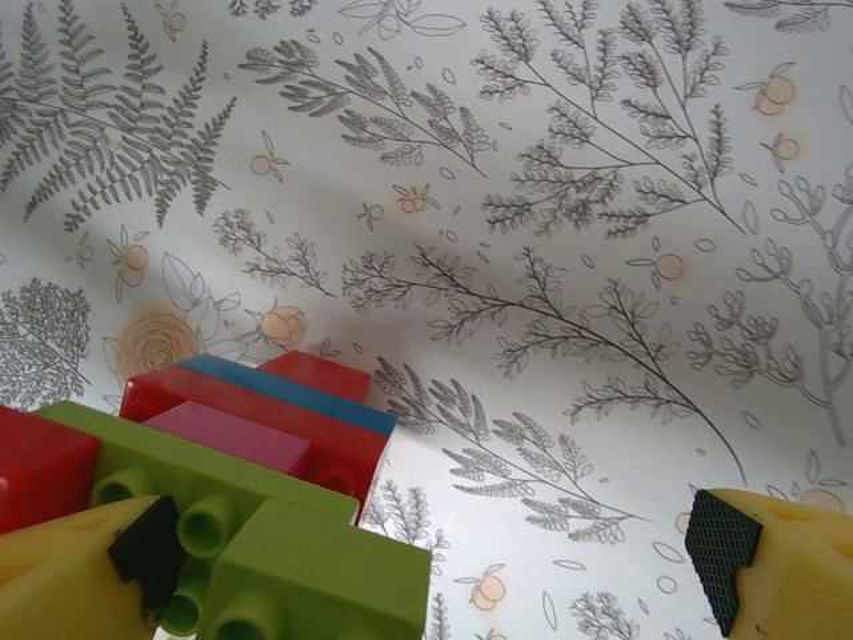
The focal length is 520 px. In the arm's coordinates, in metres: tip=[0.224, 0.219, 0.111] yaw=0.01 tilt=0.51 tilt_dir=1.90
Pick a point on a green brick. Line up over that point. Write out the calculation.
Green brick: pixel (307, 576)
Spot straight below the gripper: (437, 517)
Offset right in the image ~ -0.015 m
Offset up in the image ~ -0.001 m
Image right, in the arm's axes = (cos(yaw), sin(yaw)) = (cos(0.01), sin(0.01)) = (1.000, 0.010)
Image up, in the arm's axes = (-sin(yaw), cos(yaw)) = (-0.010, 1.000)
Move = offset right * image right + offset up * image up = -0.015 * (1.000, 0.010) + (-0.001) * (-0.010, 1.000) = (-0.015, -0.001) m
New position = tip + move = (0.224, 0.219) + (-0.015, -0.001) = (0.209, 0.218) m
Length of the move = sqrt((-0.015)**2 + (-0.001)**2) = 0.015 m
Lined up before the move (within 0.02 m)? 0.015 < 0.02, so yes
